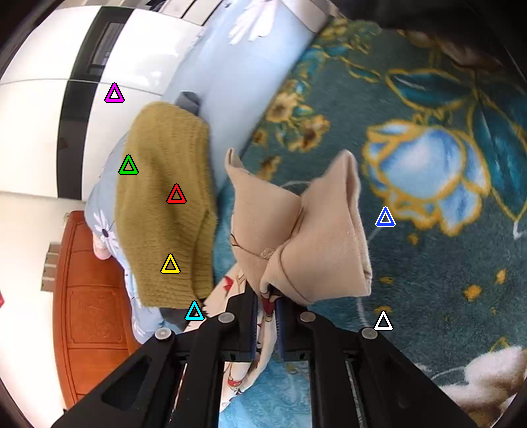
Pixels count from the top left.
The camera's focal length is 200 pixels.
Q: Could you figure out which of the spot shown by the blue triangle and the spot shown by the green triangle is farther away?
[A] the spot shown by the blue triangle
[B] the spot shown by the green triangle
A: B
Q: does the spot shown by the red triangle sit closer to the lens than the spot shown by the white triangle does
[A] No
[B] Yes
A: A
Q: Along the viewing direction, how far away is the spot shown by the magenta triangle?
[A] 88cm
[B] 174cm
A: A
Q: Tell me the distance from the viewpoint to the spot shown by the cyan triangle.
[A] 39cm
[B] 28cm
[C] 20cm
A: B
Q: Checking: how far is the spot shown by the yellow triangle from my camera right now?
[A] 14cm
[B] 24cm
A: B
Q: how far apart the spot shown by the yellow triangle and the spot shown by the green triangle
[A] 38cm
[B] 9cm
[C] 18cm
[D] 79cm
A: C
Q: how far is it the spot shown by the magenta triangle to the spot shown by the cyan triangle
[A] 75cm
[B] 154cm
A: B
